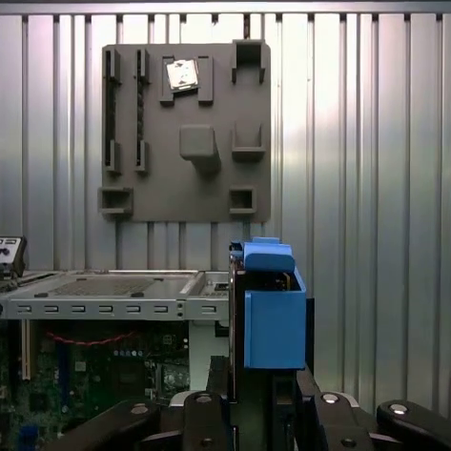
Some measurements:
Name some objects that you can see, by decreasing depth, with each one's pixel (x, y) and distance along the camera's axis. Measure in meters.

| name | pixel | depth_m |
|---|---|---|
| silver CPU chip | [182, 74] | 0.445 |
| gray plastic fixture board | [187, 128] | 0.322 |
| round silver metal part | [330, 398] | 0.113 |
| round silver metal part | [398, 409] | 0.104 |

